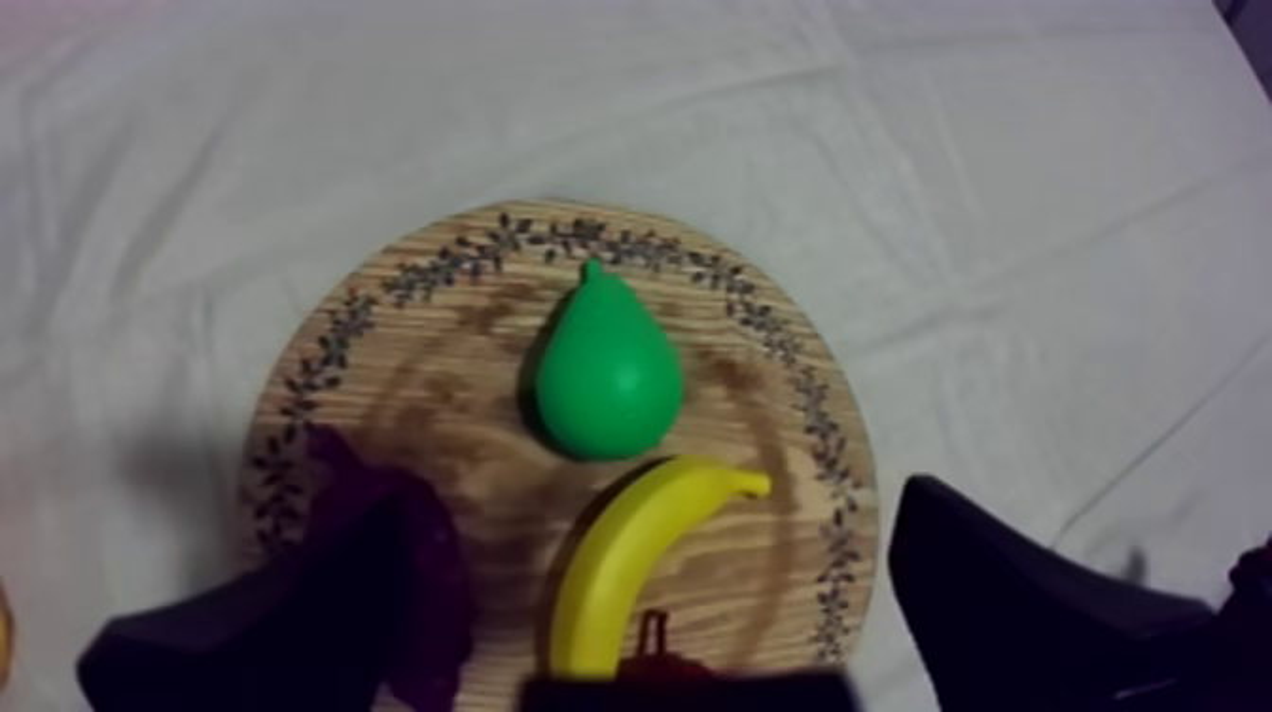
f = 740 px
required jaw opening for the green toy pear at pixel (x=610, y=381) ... 6.5 cm
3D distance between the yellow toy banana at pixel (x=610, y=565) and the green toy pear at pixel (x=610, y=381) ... 8.1 cm
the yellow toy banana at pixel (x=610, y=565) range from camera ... 31.4 cm
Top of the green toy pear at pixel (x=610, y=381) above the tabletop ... 6.0 cm
